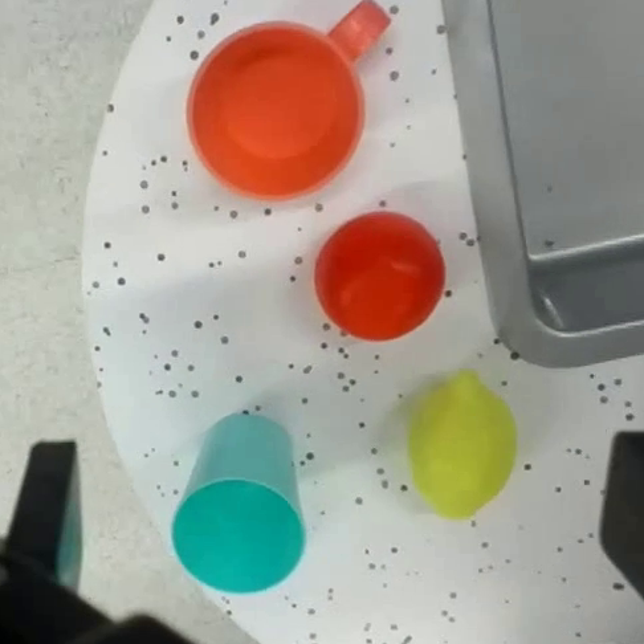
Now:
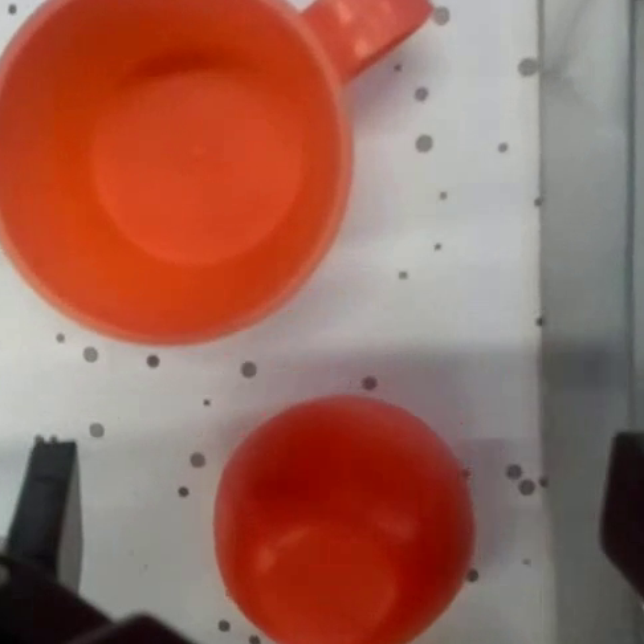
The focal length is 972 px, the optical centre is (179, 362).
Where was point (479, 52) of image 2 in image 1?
[415, 25]
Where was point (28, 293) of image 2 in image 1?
[193, 188]
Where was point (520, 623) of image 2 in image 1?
[478, 316]
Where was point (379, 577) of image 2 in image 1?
[402, 291]
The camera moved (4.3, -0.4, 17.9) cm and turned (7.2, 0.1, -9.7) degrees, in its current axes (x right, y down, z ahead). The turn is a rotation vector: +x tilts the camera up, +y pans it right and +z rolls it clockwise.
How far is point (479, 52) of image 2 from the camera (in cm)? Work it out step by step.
Match in image 1: (415, 25)
Lens distortion: small
Corrected for the turn = (415, 25) rotated by (-7.2, -0.1, 9.7) degrees = (447, 199)
Shift in y = 199 - 52 = 147 px
Pixels from centre = 199 - 362 = -163 px
Depth = (focal length * move down - pixels from centre * move ahead) / shift = (972 * (-0.4) - (-163) * 17.9) / 147 = (-388.8 - (-2917.7)) / 147 = 2528.9 / 147 = 17.2 cm
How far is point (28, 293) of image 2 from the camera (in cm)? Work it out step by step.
Match in image 1: (193, 188)
Lens distortion: small
Corrected for the turn = (193, 188) rotated by (-7.2, -0.1, 9.7) degrees = (210, 316)
Shift in x = 210 - 28 = 182 px
Pixels from centre = 210 - 179 = 31 px
Depth = (focal length * move right - pixels from centre * move ahead) / shift = (972 * 4.3 - 31 * 17.9) / 182 = (4179.6 - 554.9) / 182 = 3624.7 / 182 = 19.9 cm
